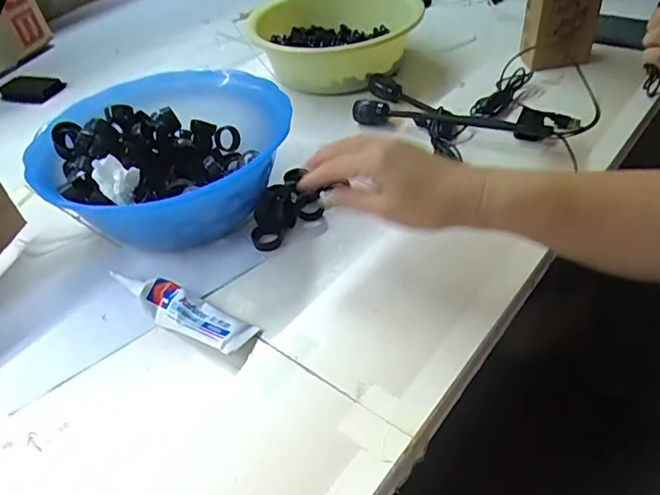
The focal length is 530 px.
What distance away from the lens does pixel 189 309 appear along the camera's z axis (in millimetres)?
445

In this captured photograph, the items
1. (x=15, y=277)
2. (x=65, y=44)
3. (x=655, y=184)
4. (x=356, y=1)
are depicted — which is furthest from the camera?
(x=65, y=44)

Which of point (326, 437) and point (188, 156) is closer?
point (326, 437)

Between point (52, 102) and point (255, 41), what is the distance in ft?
1.091

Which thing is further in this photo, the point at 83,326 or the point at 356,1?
the point at 356,1

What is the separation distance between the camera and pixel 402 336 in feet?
1.339

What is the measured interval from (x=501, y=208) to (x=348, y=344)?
0.151 metres

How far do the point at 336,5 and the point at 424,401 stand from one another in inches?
27.54

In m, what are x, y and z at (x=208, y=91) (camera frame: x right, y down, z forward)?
(-0.132, -0.168, 0.578)

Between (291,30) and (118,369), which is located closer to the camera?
(118,369)

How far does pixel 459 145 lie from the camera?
1.876 ft

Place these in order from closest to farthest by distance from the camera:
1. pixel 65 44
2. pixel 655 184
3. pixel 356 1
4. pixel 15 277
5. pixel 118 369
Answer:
1. pixel 655 184
2. pixel 118 369
3. pixel 15 277
4. pixel 356 1
5. pixel 65 44

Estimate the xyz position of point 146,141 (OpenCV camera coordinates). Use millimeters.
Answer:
(-195, -113, 567)

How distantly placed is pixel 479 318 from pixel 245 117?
0.328 metres

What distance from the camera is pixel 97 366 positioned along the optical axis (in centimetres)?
42.7

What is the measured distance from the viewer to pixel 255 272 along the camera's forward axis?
1.599 feet

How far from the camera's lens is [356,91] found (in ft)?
2.300

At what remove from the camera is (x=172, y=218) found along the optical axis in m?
0.441

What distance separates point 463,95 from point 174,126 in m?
0.375

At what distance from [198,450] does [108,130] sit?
32.6 centimetres

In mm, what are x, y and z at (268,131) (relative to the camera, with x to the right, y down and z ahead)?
(-66, -124, 570)

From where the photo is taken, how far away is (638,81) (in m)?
0.653

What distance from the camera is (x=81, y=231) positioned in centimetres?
54.6
